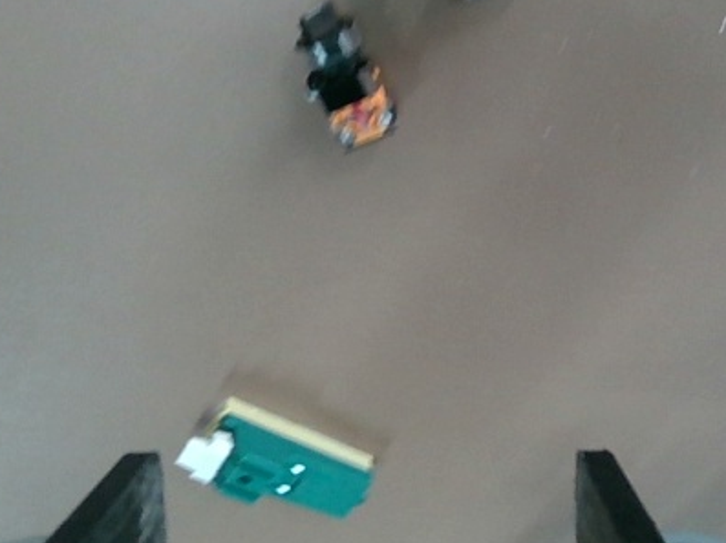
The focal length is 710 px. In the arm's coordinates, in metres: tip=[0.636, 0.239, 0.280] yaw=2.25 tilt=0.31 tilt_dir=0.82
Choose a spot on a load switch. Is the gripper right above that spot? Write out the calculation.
Load switch: pixel (284, 459)
Going straight down, the gripper lands at: (369, 132)
Error right in the picture ≈ -0.068 m
Error up in the picture ≈ -0.232 m
Picture right, in the arm's axes = (cos(yaw), sin(yaw)) = (cos(2.25), sin(2.25)) = (-0.628, 0.778)
Picture up, in the arm's axes = (-sin(yaw), cos(yaw)) = (-0.778, -0.628)
Move = error right × picture right + error up × picture up = -0.068 × (-0.628, 0.778) + (-0.232) × (-0.778, -0.628) = (0.223, 0.093) m
Goal = tip + move = (0.636, 0.239) + (0.223, 0.093) = (0.859, 0.332) m
Distance to move = √(0.223² + 0.093²) = 0.242 m
Lined up (within 0.02 m)? 0.242 ≥ 0.02, so no
